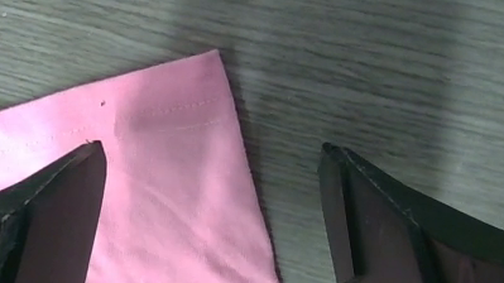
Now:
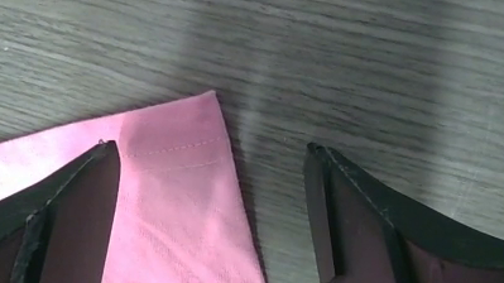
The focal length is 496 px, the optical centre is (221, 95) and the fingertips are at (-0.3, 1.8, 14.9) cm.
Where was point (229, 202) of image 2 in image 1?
[234, 164]
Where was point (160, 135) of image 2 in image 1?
[163, 95]
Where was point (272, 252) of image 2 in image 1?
[277, 212]
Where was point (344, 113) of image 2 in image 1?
[349, 69]
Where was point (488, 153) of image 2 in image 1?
[494, 105]
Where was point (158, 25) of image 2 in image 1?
out of view
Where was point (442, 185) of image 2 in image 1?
[449, 139]
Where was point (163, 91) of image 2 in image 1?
[165, 53]
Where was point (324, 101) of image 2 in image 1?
[328, 58]
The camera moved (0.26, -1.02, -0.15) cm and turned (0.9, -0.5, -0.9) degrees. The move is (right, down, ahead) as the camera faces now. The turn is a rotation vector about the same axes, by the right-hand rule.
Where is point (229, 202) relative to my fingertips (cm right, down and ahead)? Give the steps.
Same point in image 1: (234, 164)
Lens distortion: small
Corrected for the turn = (234, 164) rotated by (-0.9, 0.5, 0.9) degrees = (237, 172)
Disparity in y = 172 − 202 = -30 px
Pixels from centre = 172 − 95 = 77 px
Depth = (focal length × move down − pixels from centre × move ahead) / disparity = (496 × (-1.02) − 77 × (-0.15)) / (-30) = (-505.92 − (-11.55)) / (-30) = -494.37 / (-30) = 16.5 cm
Right of the camera = (x − centre x) × depth / focal length = (229 − 221) × 16.5 / 496 = 0.3 cm
Down from the camera = (y − centre y) × depth / focal length = (202 − 95) × 16.5 / 496 = 3.6 cm
Offset = (right, down, depth) − fingertips = (0.3, 3.6, 16.5) − (-0.3, 1.8, 14.9) = (0.6, 1.8, 1.6) cm
Is that point where the fingertips would close? no
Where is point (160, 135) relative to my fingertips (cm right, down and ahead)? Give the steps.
Same point in image 1: (163, 95)
Lens distortion: small
Corrected for the turn = (163, 95) rotated by (-0.9, 0.5, 0.9) degrees = (167, 102)
Disparity in y = 102 − 135 = -33 px
Pixels from centre = 102 − 95 = 7 px
Depth = (focal length × move down − pixels from centre × move ahead) / disparity = (496 × (-1.02) − 7 × (-0.15)) / (-33) = (-505.92 − (-1.05)) / (-33) = -504.87 / (-33) = 15.3 cm
Right of the camera = (x − centre x) × depth / focal length = (160 − 221) × 15.3 / 496 = -1.9 cm
Down from the camera = (y − centre y) × depth / focal length = (135 − 95) × 15.3 / 496 = 1.2 cm
Offset = (right, down, depth) − fingertips = (-1.9, 1.2, 15.3) − (-0.3, 1.8, 14.9) = (-1.6, -0.6, 0.4) cm
Is that point where the fingertips would close? maybe
